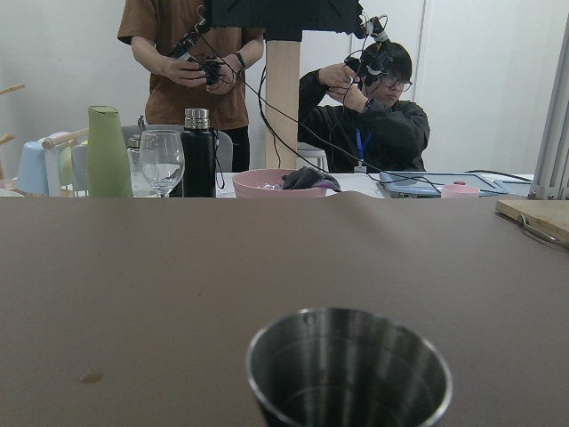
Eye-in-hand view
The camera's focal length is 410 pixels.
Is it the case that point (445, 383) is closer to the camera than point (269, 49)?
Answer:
Yes.
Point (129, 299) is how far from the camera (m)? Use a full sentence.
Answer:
Measured from the camera, point (129, 299) is 0.354 metres away.
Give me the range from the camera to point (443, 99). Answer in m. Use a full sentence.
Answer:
The picture puts point (443, 99) at a depth of 2.664 metres.
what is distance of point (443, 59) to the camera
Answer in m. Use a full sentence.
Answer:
From where the picture was taken, point (443, 59) is about 2.591 metres away.
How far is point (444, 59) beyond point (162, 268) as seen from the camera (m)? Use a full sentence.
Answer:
Subtracting the depth of point (162, 268) from that of point (444, 59) gives 2.179 metres.
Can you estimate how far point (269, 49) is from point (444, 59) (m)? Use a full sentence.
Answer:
The 3D distance between point (444, 59) and point (269, 49) comes to 1.824 metres.
